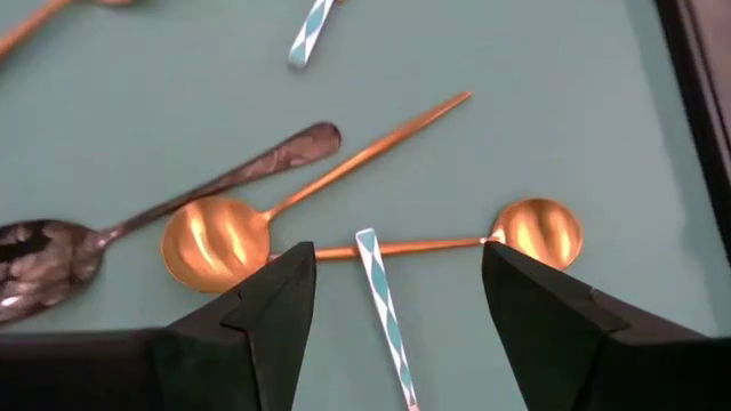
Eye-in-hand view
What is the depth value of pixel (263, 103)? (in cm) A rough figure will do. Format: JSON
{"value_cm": 21}

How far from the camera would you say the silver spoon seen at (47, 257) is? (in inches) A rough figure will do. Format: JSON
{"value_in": 7}

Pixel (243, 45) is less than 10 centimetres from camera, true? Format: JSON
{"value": false}

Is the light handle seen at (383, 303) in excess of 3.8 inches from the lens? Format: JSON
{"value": true}

